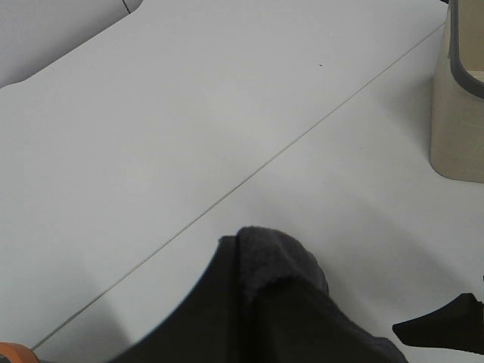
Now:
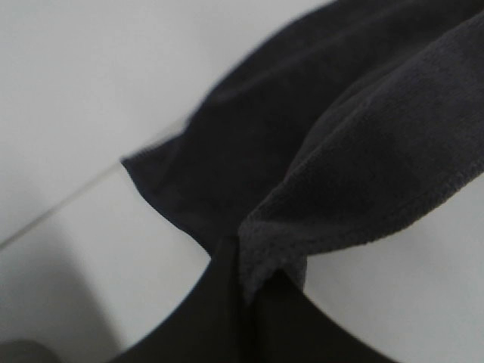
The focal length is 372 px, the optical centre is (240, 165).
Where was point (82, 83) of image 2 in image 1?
[119, 213]
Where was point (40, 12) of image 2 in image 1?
[93, 172]
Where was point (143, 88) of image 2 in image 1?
[155, 215]
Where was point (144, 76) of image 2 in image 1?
[155, 208]
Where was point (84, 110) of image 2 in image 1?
[120, 229]
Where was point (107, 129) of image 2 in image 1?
[134, 239]
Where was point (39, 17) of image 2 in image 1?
[93, 175]
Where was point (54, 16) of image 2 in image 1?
[102, 174]
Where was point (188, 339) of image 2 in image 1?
on the gripper
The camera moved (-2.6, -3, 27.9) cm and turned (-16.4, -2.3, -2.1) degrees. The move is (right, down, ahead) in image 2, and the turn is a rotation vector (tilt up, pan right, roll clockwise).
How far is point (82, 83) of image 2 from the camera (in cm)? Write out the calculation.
Match in image 1: (119, 213)
Lens distortion: small
Without the rotation = (119, 213) rotated by (16.4, 2.3, 2.1) degrees = (135, 102)
Shift in x = 135 − 82 = 53 px
Pixels from centre = 135 − 240 = -105 px
Depth = (focal length × move right − pixels from centre × move ahead) / shift = (372 × (-2.6) − (-105) × 27.9) / 53 = (-967.2 − (-2929.5)) / 53 = 1962.3 / 53 = 37.0 cm
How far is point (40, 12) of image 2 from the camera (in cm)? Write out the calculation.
Match in image 1: (93, 172)
Lens distortion: small
Without the rotation = (93, 172) rotated by (16.4, 2.3, 2.1) degrees = (107, 58)
Shift in x = 107 − 40 = 67 px
Pixels from centre = 107 − 240 = -133 px
Depth = (focal length × move right − pixels from centre × move ahead) / shift = (372 × (-2.6) − (-133) × 27.9) / 67 = (-967.2 − (-3710.7)) / 67 = 2743.5 / 67 = 40.9 cm
